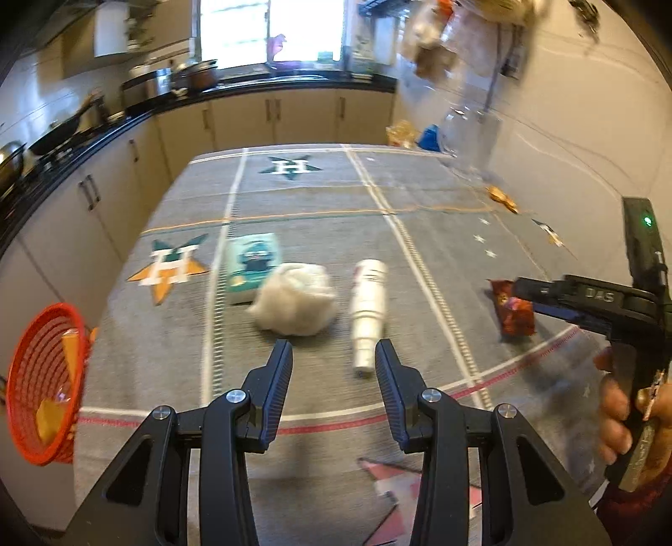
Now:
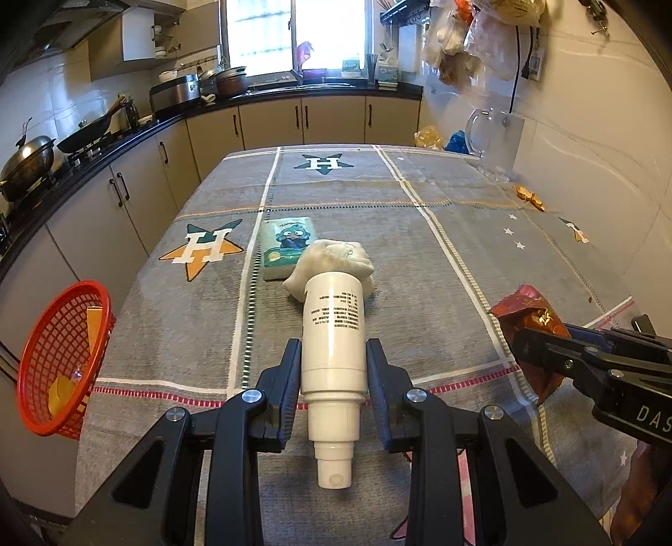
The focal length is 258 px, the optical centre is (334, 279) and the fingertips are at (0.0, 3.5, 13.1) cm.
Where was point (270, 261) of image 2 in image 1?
[234, 285]
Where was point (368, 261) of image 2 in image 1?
[329, 289]
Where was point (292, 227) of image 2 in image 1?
[256, 245]
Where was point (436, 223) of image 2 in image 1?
[404, 233]
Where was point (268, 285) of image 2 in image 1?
[234, 310]
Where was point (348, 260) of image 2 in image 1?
[309, 291]
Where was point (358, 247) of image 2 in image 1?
[320, 272]
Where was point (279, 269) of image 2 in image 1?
[244, 293]
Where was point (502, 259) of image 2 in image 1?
[472, 270]
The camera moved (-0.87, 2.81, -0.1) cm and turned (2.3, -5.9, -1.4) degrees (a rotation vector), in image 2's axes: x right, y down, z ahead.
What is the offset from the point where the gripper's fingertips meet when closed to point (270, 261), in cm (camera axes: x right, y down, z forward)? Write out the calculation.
Same point in image 1: (234, 285)
Lens distortion: small
Corrected for the turn = (234, 285) rotated by (-2.3, 5.9, 1.4) degrees = (263, 293)
Shift in y = 293 - 261 = 32 px
Pixels from centre = 293 - 279 = 14 px
Depth = (focal length * move down - pixels from centre * move ahead) / shift = (258 * 2.81 - 14 * (-0.1)) / 32 = (724.98 - (-1.4)) / 32 = 726.38 / 32 = 22.7 cm
Right of the camera = (x - centre x) * depth / focal length = (270 - 334) * 22.7 / 258 = -5.6 cm
Down from the camera = (y - centre y) * depth / focal length = (261 - 279) * 22.7 / 258 = -1.6 cm
From the fingertips = (right, down, depth) - fingertips = (-5.6, -1.6, 22.7) - (0.0, 3.5, 13.1) = (-5.6, -5.1, 9.6) cm
If I closed now, would that point be between the fingertips? no
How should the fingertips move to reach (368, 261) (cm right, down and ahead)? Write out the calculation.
Same point in image 1: (329, 289)
Lens distortion: small
Corrected for the turn = (329, 289) rotated by (-2.3, 5.9, 1.4) degrees = (355, 300)
Shift in y = 300 - 261 = 39 px
Pixels from centre = 300 - 279 = 21 px
Depth = (focal length * move down - pixels from centre * move ahead) / shift = (258 * 2.81 - 21 * (-0.1)) / 39 = (724.98 - (-2.1)) / 39 = 727.08 / 39 = 18.6 cm
Right of the camera = (x - centre x) * depth / focal length = (368 - 334) * 18.6 / 258 = 2.5 cm
Down from the camera = (y - centre y) * depth / focal length = (261 - 279) * 18.6 / 258 = -1.3 cm
From the fingertips = (right, down, depth) - fingertips = (2.5, -1.3, 18.6) - (0.0, 3.5, 13.1) = (2.5, -4.8, 5.5) cm
If I closed now, would that point be between the fingertips? no
